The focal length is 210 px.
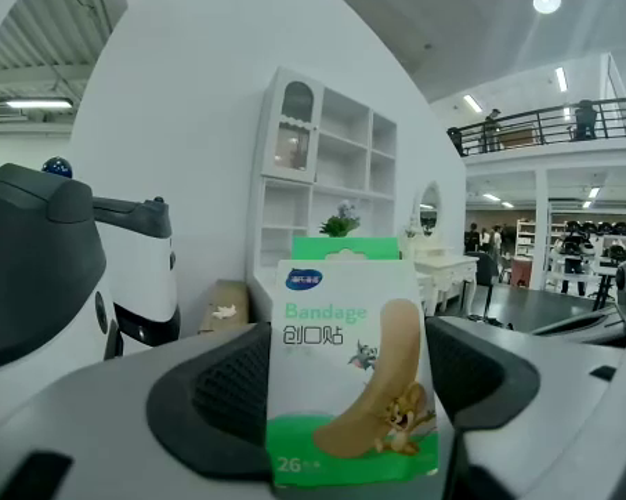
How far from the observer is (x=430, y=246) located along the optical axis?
6.804ft

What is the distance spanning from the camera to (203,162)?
1059 mm

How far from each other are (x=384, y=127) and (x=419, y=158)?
28.70 inches

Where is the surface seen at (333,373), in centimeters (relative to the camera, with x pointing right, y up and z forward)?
(0.8, -5.2, 8.2)

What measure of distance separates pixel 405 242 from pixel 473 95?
4864 mm

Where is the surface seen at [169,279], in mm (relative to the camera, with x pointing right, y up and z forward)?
(-549, -123, 741)

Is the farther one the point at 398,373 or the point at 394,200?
the point at 394,200

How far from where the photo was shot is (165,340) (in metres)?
0.64

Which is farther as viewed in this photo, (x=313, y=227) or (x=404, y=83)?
(x=404, y=83)

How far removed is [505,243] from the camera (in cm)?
394.9

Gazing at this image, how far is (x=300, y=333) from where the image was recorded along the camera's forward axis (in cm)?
9.0

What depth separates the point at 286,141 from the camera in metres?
1.03

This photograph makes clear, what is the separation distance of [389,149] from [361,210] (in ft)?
1.78

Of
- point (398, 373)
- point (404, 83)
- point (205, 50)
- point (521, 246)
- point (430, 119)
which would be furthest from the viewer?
point (521, 246)

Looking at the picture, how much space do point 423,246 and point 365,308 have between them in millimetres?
2184

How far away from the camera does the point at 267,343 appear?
0.09m

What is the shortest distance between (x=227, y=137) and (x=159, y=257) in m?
0.79

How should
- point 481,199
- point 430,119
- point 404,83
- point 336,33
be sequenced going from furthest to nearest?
1. point 481,199
2. point 430,119
3. point 404,83
4. point 336,33

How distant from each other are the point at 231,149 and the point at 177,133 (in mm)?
318

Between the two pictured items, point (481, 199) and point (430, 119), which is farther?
point (481, 199)

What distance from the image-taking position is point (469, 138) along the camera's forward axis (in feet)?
11.96

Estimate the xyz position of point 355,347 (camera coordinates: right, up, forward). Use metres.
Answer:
(0.017, -0.042, 0.086)

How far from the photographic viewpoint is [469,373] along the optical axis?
0.06m
